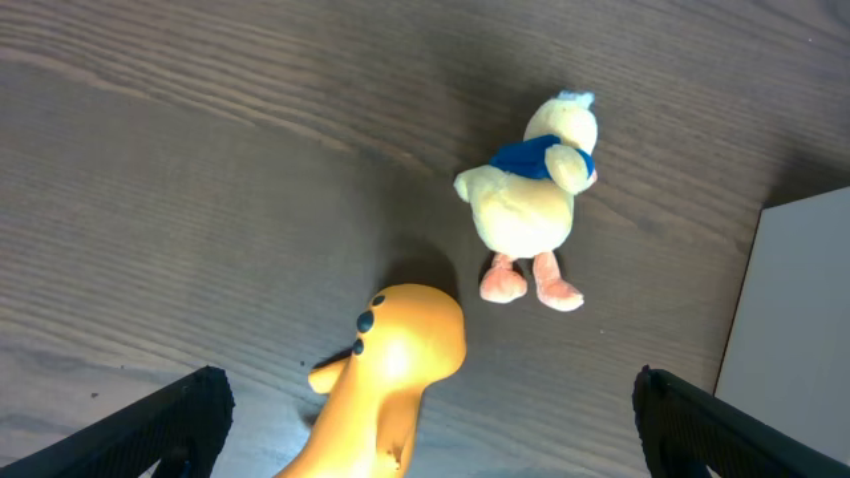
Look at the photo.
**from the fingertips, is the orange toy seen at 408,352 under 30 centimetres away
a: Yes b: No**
a

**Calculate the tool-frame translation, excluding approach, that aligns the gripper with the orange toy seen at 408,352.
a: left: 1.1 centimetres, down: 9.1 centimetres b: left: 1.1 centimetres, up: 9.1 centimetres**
a

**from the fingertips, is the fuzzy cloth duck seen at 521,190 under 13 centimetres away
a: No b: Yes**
a

